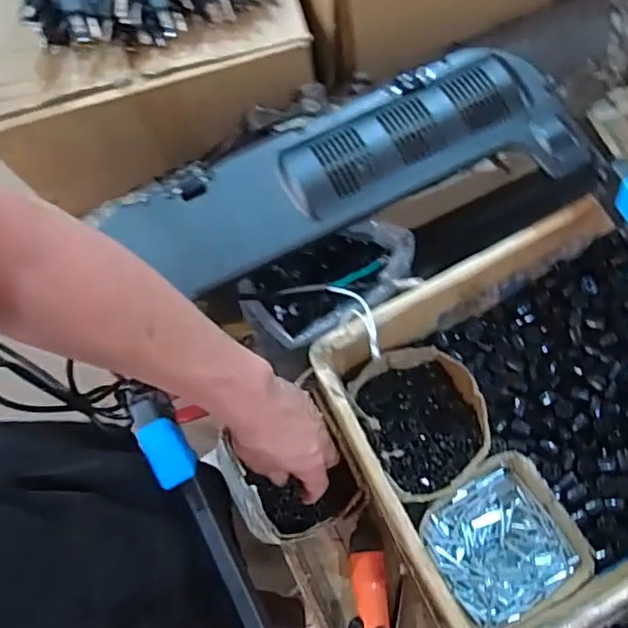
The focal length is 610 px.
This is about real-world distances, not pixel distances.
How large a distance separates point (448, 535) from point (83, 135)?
1.846ft

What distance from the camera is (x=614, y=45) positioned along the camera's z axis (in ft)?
2.205

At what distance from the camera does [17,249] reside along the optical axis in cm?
37.9

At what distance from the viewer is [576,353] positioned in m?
0.711

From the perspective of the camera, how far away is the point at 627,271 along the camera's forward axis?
69.3 centimetres

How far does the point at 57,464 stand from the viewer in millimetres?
575

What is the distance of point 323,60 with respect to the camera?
693 millimetres

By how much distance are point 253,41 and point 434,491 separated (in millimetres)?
497

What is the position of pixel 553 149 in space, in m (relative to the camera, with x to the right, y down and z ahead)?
(0.244, -0.165, 0.600)

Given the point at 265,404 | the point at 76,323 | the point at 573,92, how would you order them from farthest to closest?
1. the point at 573,92
2. the point at 265,404
3. the point at 76,323

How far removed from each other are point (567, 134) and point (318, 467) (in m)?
0.409

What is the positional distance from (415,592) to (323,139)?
526 millimetres

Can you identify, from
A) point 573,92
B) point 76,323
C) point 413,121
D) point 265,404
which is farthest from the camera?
point 573,92

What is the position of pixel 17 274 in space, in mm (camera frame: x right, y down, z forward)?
(-165, -20, 380)

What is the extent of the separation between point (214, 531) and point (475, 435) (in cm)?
31.2

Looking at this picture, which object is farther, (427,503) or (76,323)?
(427,503)

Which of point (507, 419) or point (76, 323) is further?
point (507, 419)

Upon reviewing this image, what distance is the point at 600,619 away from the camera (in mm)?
493

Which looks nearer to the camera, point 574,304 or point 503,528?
point 503,528

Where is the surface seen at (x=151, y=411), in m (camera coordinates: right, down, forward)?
(-0.133, 0.084, 0.530)

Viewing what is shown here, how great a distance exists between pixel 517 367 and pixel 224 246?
386 mm

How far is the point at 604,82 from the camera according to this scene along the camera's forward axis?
0.665 m

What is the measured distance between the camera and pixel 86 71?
672mm
